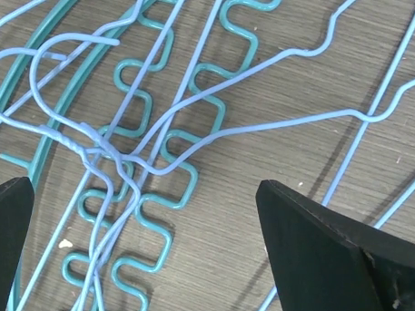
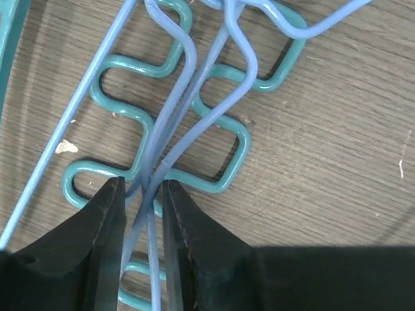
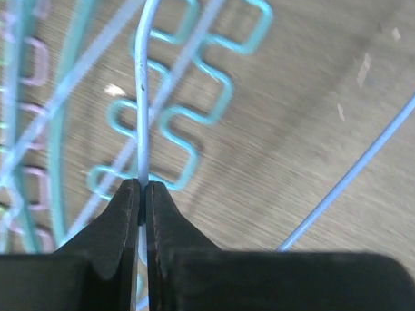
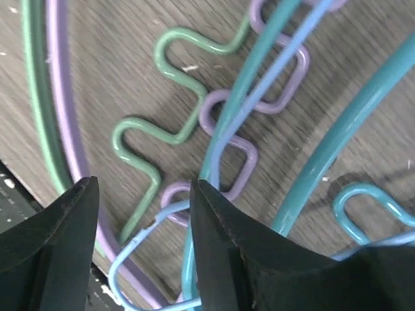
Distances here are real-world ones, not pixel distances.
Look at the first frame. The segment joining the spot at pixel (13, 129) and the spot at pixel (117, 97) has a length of 0.082m.
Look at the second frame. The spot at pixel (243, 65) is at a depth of 0.160m.
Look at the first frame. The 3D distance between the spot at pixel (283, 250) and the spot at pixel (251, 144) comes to 0.146m.
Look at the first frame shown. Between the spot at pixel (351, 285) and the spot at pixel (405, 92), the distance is 0.213m.
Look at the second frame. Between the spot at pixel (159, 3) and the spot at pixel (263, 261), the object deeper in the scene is the spot at pixel (159, 3).
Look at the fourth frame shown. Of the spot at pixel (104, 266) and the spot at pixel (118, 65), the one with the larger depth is the spot at pixel (104, 266).
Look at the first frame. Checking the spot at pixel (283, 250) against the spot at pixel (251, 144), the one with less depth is the spot at pixel (283, 250).
